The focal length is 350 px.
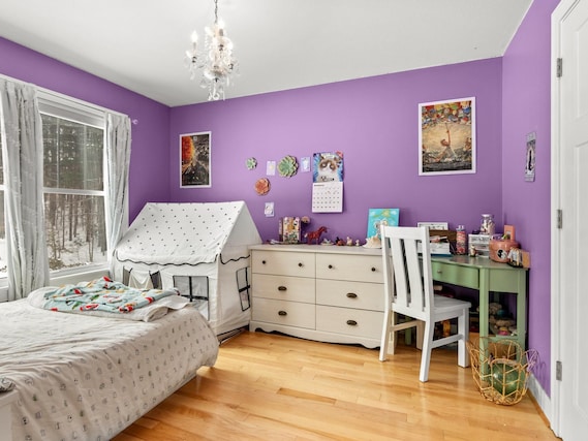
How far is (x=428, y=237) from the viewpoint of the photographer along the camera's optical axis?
230 cm

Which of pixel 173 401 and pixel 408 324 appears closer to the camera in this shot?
pixel 173 401

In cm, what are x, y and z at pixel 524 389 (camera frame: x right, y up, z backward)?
(131, -97, -205)

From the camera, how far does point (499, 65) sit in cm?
298

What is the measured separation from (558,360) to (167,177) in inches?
155

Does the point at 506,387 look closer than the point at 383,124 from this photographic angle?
Yes

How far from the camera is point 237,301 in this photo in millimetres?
3137

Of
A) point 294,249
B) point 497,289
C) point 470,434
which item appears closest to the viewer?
point 470,434

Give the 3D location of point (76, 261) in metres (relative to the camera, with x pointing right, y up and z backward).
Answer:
(-2.02, -0.39, -3.18)

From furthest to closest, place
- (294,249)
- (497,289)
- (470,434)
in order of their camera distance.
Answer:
(294,249) > (497,289) > (470,434)

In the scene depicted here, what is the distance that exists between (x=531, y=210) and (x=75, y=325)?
2759 millimetres

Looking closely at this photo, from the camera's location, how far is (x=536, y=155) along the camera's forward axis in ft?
6.94

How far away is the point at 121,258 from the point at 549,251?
3.28 m

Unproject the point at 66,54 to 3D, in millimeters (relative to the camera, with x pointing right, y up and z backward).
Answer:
(-1856, 1358, -2781)

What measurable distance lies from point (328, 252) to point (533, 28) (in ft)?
6.65

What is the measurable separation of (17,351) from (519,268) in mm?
2751

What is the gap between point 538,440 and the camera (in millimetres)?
1725

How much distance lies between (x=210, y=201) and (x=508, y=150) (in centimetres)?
297

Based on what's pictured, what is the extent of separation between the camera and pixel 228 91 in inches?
147

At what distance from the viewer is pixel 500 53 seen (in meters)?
2.92

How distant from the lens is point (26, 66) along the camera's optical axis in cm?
265

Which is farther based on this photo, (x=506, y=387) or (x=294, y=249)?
(x=294, y=249)

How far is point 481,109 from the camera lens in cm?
304
